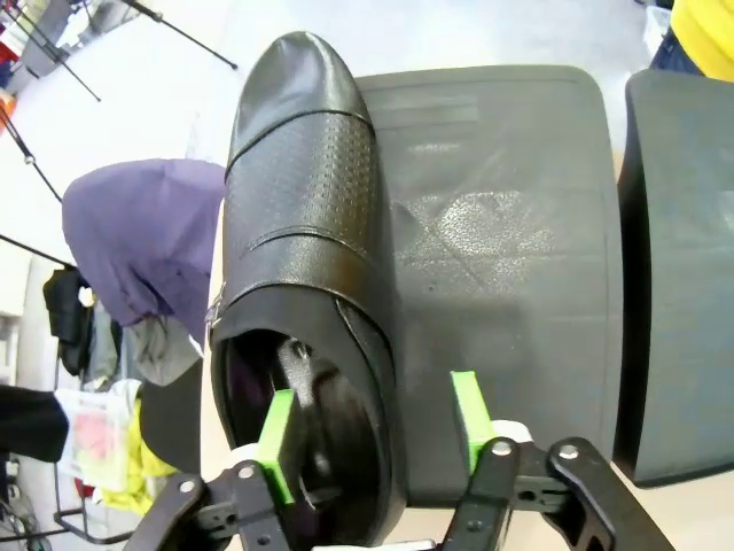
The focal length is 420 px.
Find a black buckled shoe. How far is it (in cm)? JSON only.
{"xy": [304, 310], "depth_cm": 13.4}
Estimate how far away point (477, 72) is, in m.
0.209
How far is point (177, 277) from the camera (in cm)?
74.5
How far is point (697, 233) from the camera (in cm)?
18.5
